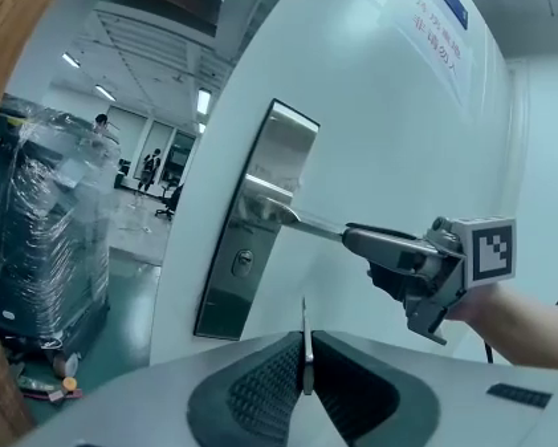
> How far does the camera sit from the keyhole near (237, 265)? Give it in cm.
26 centimetres
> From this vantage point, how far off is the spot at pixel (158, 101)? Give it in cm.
345 centimetres
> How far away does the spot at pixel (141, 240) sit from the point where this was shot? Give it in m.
2.57 metres
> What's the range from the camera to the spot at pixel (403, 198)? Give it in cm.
33 centimetres
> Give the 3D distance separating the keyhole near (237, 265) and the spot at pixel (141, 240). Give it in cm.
298 centimetres
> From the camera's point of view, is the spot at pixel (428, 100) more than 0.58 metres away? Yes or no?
no
